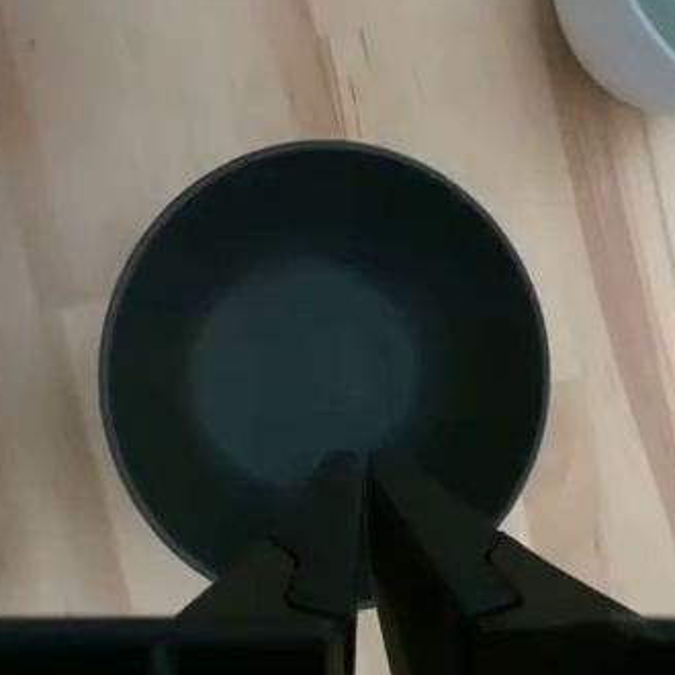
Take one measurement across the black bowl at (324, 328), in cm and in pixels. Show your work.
Real size ≈ 14.8 cm
Edge pixels: (100, 389), (536, 304)
Size in pixels = sqrt((536 - 100)^2 + (389 - 304)^2) = 444 px
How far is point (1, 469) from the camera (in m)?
0.255
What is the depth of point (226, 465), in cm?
25.0
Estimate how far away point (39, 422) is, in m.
0.259
